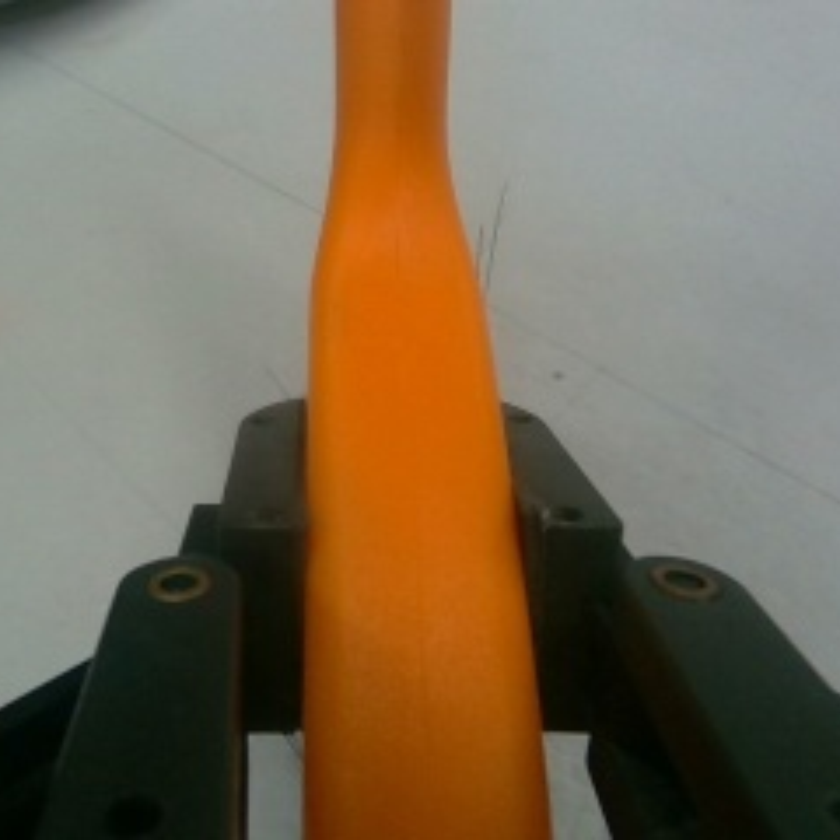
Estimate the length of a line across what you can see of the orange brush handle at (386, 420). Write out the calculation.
Actual size ≈ 2.2 cm
Opposite edges: (309, 420), (502, 420)
Size in pixels = 502 − 309 = 193 px
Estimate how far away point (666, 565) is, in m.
0.073
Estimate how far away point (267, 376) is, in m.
0.195
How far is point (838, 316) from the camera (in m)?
0.168
